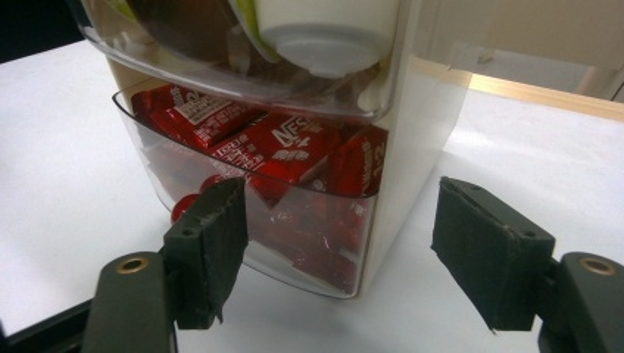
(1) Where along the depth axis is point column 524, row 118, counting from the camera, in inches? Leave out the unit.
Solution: 10.9
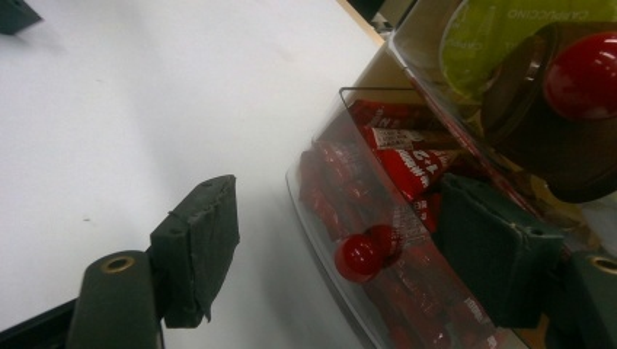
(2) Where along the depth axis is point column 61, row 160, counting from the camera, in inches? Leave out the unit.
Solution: 5.7
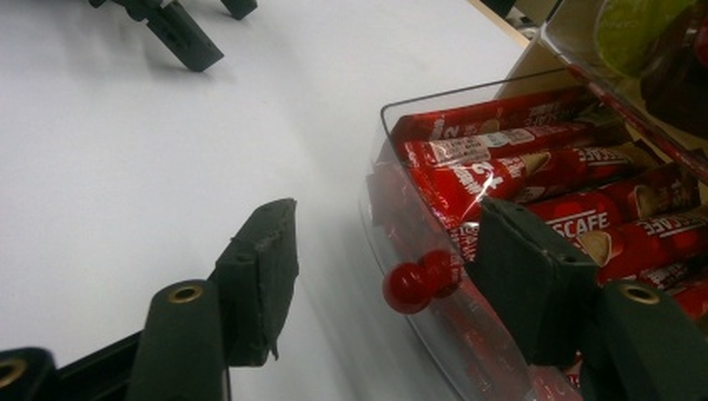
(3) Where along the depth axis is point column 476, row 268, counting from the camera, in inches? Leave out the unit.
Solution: 3.7
